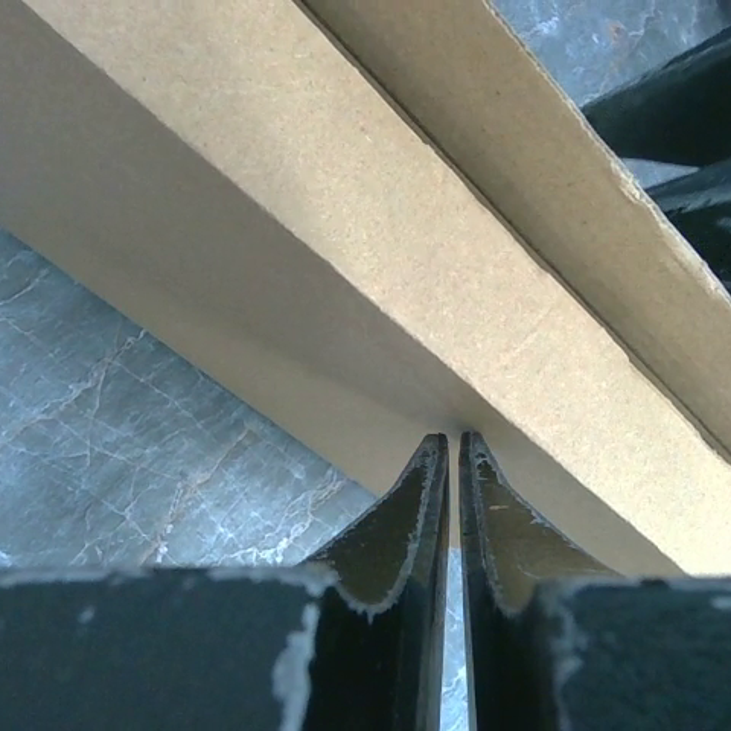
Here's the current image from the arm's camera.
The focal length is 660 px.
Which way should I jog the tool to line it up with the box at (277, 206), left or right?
left
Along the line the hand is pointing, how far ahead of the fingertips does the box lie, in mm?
roughly 9 mm
